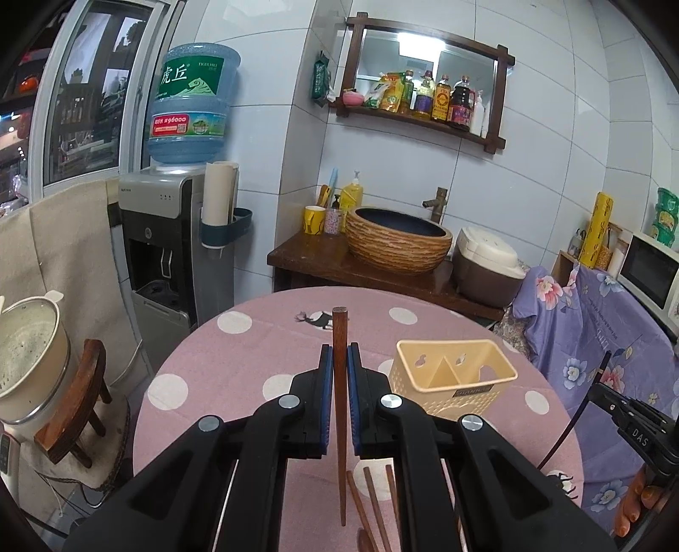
Question: Which object lies further away from the lens, the spot at <496, 181> or the spot at <171, 412>? Reply in plain English.
Answer: Of the spot at <496, 181> and the spot at <171, 412>, the more remote from the camera is the spot at <496, 181>.

Question: Which object lies further away from the lens, the spot at <347, 173> or the spot at <460, 402>? Reply in plain English.
Answer: Of the spot at <347, 173> and the spot at <460, 402>, the more remote from the camera is the spot at <347, 173>.

Question: Which object lies further away from the lens, the spot at <198, 263> or the spot at <186, 231>? Reply in plain English.
Answer: Of the spot at <198, 263> and the spot at <186, 231>, the more remote from the camera is the spot at <198, 263>.

